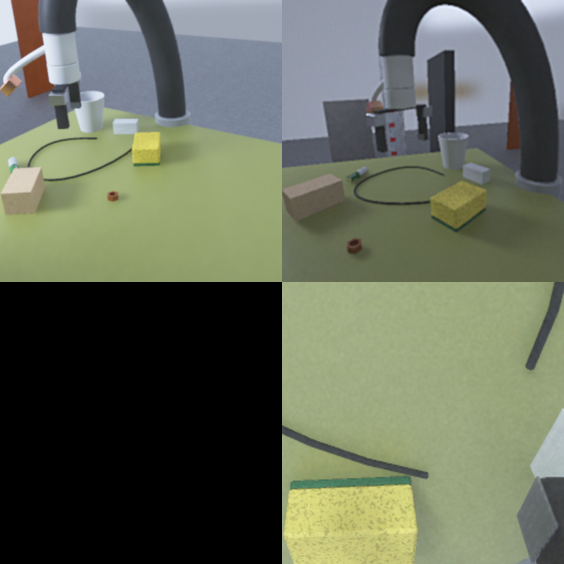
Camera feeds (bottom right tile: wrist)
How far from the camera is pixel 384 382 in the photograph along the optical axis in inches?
8.53

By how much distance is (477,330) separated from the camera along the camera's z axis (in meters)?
0.198

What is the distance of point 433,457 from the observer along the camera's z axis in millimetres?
276

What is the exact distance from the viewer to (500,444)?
27.3 cm

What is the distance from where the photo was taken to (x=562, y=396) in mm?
244
